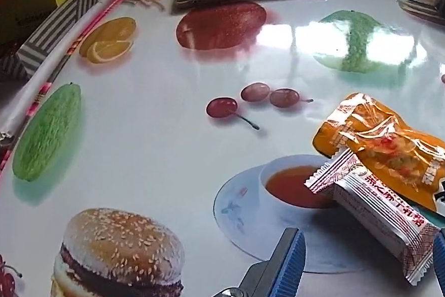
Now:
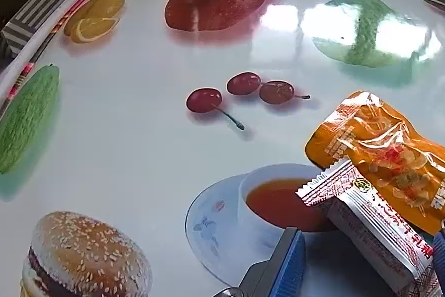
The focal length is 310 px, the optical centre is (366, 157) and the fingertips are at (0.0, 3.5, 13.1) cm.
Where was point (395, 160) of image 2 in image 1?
[390, 146]
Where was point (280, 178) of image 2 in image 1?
[293, 166]
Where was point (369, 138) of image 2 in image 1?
[366, 130]
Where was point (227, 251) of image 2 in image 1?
[251, 229]
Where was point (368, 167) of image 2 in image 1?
[367, 153]
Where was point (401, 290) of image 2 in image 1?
[399, 255]
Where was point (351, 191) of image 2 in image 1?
[349, 176]
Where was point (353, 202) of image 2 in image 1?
[351, 186]
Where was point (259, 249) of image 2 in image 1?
[279, 224]
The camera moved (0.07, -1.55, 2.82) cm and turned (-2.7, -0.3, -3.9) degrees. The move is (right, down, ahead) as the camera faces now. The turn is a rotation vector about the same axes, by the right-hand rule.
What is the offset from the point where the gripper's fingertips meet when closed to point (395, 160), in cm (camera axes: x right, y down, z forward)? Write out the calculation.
Match in image 1: (390, 146)
Lens distortion: small
With the camera's turn undone = (390, 146) rotated by (2.7, 0.3, 3.9) degrees = (393, 133)
Disparity in y = 133 - 160 = -27 px
Pixels from centre = 133 - 157 = -24 px
Depth = (focal length · move down - pixels from centre · move ahead) / disparity = (310 · (-1.55) - (-24) · 2.82) / (-27) = (-480.5 - (-67.68)) / (-27) = -412.82 / (-27) = 15.3 cm
Right of the camera = (x - centre x) · depth / focal length = (395 - 366) · 15.3 / 310 = 1.4 cm
Down from the camera = (y - centre y) · depth / focal length = (160 - 157) · 15.3 / 310 = 0.1 cm
Offset = (right, down, depth) - fingertips = (1.4, 0.1, 15.3) - (0.0, 3.5, 13.1) = (1.4, -3.4, 2.2) cm
Would closing now pinch that exact spot? no
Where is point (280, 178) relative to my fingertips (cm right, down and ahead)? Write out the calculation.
Match in image 1: (293, 166)
Lens distortion: small
With the camera's turn undone = (293, 166) rotated by (2.7, 0.3, 3.9) degrees = (295, 146)
Disparity in y = 146 - 178 = -32 px
Pixels from centre = 146 - 157 = -11 px
Depth = (focal length · move down - pixels from centre · move ahead) / disparity = (310 · (-1.55) - (-11) · 2.82) / (-32) = (-480.5 - (-31.02)) / (-32) = -449.48 / (-32) = 14.0 cm
Right of the camera = (x - centre x) · depth / focal length = (280 - 366) · 14.0 / 310 = -3.9 cm
Down from the camera = (y - centre y) · depth / focal length = (178 - 157) · 14.0 / 310 = 0.9 cm
Offset = (right, down, depth) - fingertips = (-3.9, 0.9, 14.0) - (0.0, 3.5, 13.1) = (-3.9, -2.6, 0.9) cm
Would closing now pinch that exact spot? no
